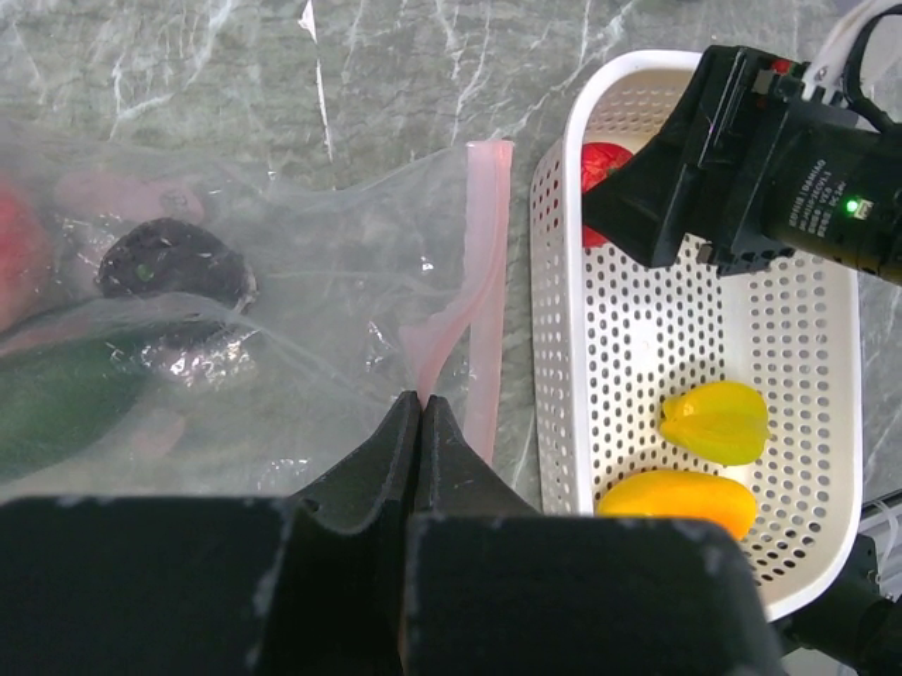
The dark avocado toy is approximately 0.04 meters in width.
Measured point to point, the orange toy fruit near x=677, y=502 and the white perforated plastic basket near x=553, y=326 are 0.15 meters apart.
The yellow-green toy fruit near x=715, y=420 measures 0.08 meters across.
